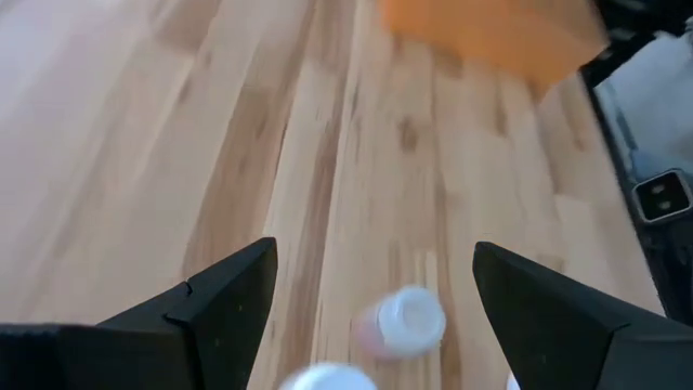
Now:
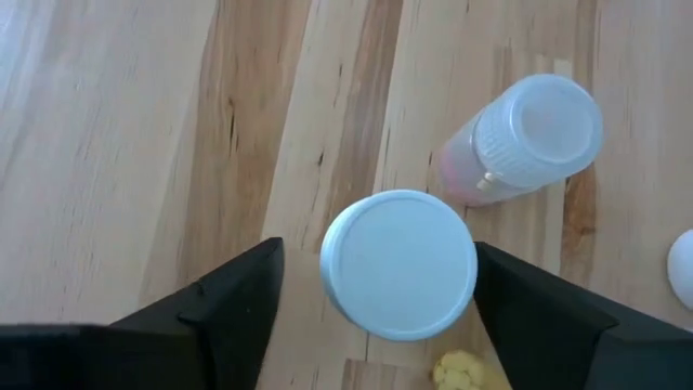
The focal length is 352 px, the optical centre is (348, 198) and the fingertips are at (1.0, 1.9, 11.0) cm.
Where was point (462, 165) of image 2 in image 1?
[372, 335]
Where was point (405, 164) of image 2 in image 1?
[333, 328]
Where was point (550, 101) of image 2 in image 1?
[417, 303]
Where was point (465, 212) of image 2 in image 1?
[376, 366]
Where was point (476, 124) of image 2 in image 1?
[378, 312]
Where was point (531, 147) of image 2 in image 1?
[410, 333]
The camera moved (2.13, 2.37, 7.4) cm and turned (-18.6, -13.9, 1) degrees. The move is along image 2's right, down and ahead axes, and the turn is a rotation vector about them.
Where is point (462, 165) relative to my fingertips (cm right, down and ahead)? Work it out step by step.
Same point in image 1: (372, 335)
Lens distortion: small
With the camera's turn undone = (372, 335) rotated by (18.6, 13.9, -1) degrees = (458, 216)
Parallax in y = 216 − 165 = 51 px
Pixels from centre = 216 − 198 = 18 px
Depth = (focal length × move down − pixels from centre × move ahead) ÷ parallax = (352 × 2.37 − 18 × 7.4) ÷ 51 = (834.24 − 133.2) ÷ 51 = 701.04 ÷ 51 = 13.7 cm
Right of the camera = (x − centre x) × depth ÷ focal length = (462 − 348) × 13.7 ÷ 352 = 4.4 cm
Down from the camera = (y − centre y) × depth ÷ focal length = (165 − 198) × 13.7 ÷ 352 = -1.3 cm
From the fingertips = (right, down, depth) − fingertips = (4.4, -1.3, 13.7) − (1.0, 1.9, 11.0) = (3.4, -3.2, 2.7) cm
Would closing now pinch that exact spot? no
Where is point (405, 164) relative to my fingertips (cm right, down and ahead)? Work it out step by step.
Same point in image 1: (333, 328)
Lens distortion: small
With the camera's turn undone = (333, 328) rotated by (18.6, 13.9, -1) degrees = (420, 209)
Parallax in y = 209 − 164 = 45 px
Pixels from centre = 209 − 198 = 11 px
Depth = (focal length × move down − pixels from centre × move ahead) ÷ parallax = (352 × 2.37 − 11 × 7.4) ÷ 45 = (834.24 − 81.4) ÷ 45 = 752.84 ÷ 45 = 16.7 cm
Right of the camera = (x − centre x) × depth ÷ focal length = (405 − 348) × 16.7 ÷ 352 = 2.7 cm
Down from the camera = (y − centre y) × depth ÷ focal length = (164 − 198) × 16.7 ÷ 352 = -1.6 cm
From the fingertips = (right, down, depth) − fingertips = (2.7, -1.6, 16.7) − (1.0, 1.9, 11.0) = (1.7, -3.5, 5.7) cm
Would closing now pinch that exact spot? no
